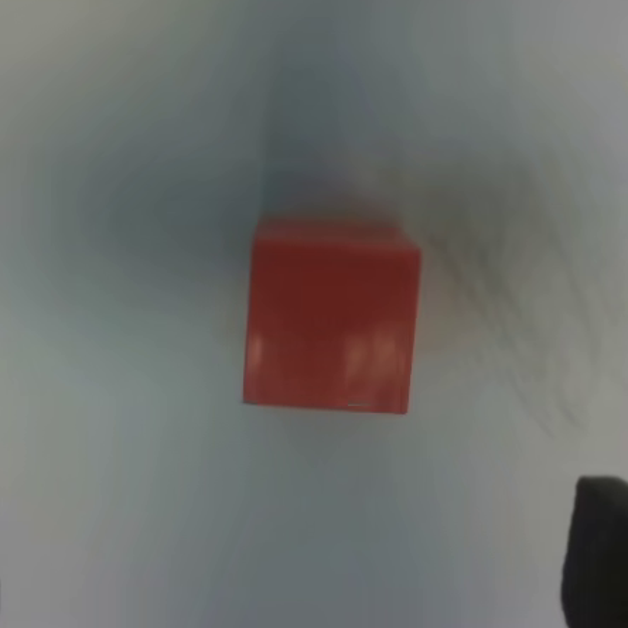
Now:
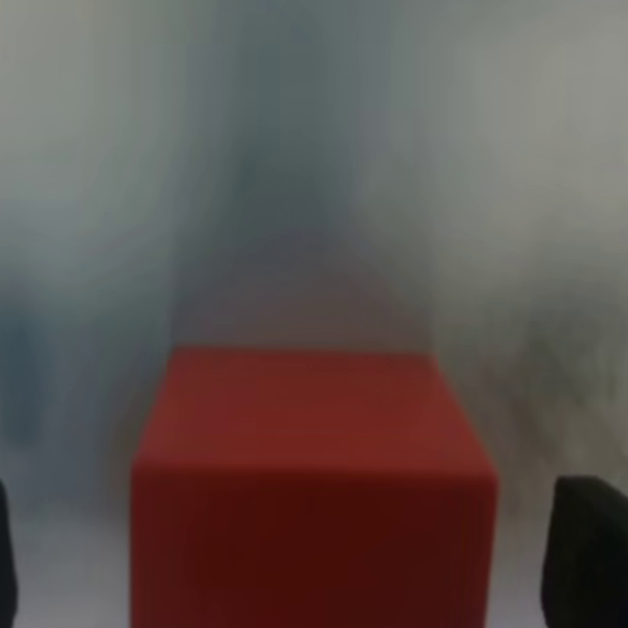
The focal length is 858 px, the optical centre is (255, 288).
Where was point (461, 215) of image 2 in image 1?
[440, 147]
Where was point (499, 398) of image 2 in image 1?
[460, 259]
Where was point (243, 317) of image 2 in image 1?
[310, 205]
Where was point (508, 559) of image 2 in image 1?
[463, 361]
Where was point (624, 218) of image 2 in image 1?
[534, 151]
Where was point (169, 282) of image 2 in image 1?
[266, 182]
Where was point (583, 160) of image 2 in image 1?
[511, 116]
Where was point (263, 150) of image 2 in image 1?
[326, 105]
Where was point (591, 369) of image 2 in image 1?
[515, 243]
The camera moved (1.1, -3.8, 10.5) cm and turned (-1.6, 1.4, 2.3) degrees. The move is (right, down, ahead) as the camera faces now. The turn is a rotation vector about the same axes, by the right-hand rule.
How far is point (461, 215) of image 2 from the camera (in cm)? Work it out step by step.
In image 1: (440, 147)
Lens distortion: small
With the camera's turn undone = (440, 147) rotated by (1.6, -1.4, -2.3) degrees = (413, 116)
Shift in y = 116 - 215 = -99 px
Pixels from centre = 116 - 288 = -172 px
Depth = (focal length * move down - pixels from centre * move ahead) / shift = (858 * (-3.8) - (-172) * 10.5) / (-99) = (-3260.4 - (-1806)) / (-99) = -1454.4 / (-99) = 14.7 cm
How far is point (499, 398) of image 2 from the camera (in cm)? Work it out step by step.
In image 1: (460, 259)
Lens distortion: small
With the camera's turn undone = (460, 259) rotated by (1.6, -1.4, -2.3) degrees = (436, 227)
Shift in y = 227 - 398 = -171 px
Pixels from centre = 227 - 288 = -61 px
Depth = (focal length * move down - pixels from centre * move ahead) / shift = (858 * (-3.8) - (-61) * 10.5) / (-171) = (-3260.4 - (-640.5)) / (-171) = -2619.9 / (-171) = 15.3 cm
